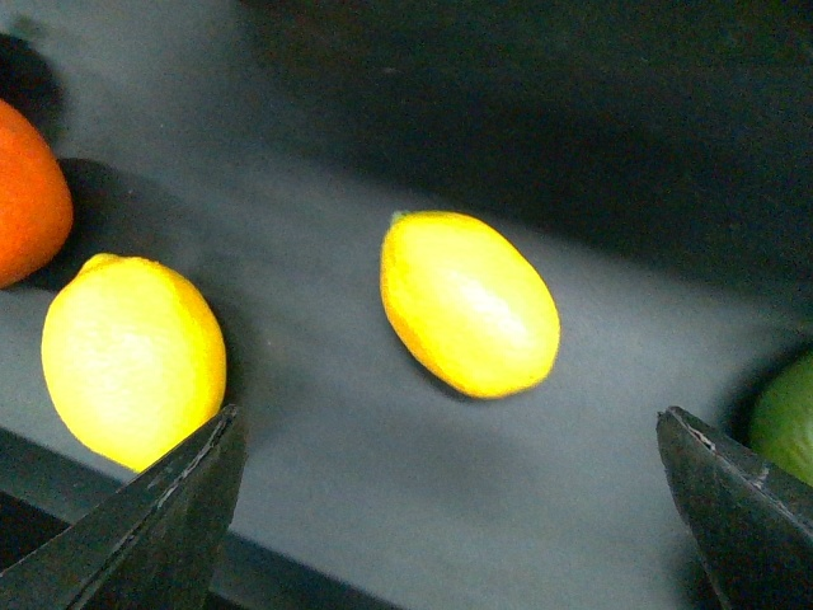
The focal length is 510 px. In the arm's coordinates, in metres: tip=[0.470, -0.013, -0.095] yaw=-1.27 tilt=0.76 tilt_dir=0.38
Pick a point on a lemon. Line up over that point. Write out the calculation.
Lemon: at (469, 304)
Going straight down, the gripper lands at: (441, 428)
Gap right in the image ~ 0.011 m
Gap up in the image ~ 0.045 m
Image right, in the arm's axes = (cos(yaw), sin(yaw)) = (cos(-1.27), sin(-1.27)) = (0.296, -0.955)
Image up, in the arm's axes = (-sin(yaw), cos(yaw)) = (0.955, 0.296)
Move = gap right * image right + gap up * image up = 0.011 * (0.296, -0.955) + 0.045 * (0.955, 0.296) = (0.046, 0.003) m
New position = tip + move = (0.470, -0.013) + (0.046, 0.003) = (0.516, -0.010) m
Distance to move = sqrt(0.046**2 + 0.003**2) = 0.046 m
Lined up before moving (within 0.02 m)? 0.046 >= 0.02, so no
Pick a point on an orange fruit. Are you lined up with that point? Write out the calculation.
Orange fruit: at (26, 191)
Going straight down, the gripper lands at: (441, 428)
Gap right in the image ~ -0.182 m
Gap up in the image ~ 0.098 m
Image right, in the arm's axes = (cos(yaw), sin(yaw)) = (cos(-1.27), sin(-1.27)) = (0.296, -0.955)
Image up, in the arm's axes = (-sin(yaw), cos(yaw)) = (0.955, 0.296)
Move = gap right * image right + gap up * image up = -0.182 * (0.296, -0.955) + 0.098 * (0.955, 0.296) = (0.040, 0.203) m
New position = tip + move = (0.470, -0.013) + (0.040, 0.203) = (0.510, 0.190) m
Distance to move = sqrt(0.040**2 + 0.203**2) = 0.207 m
Lined up (within 0.02 m)? 0.207 >= 0.02, so no
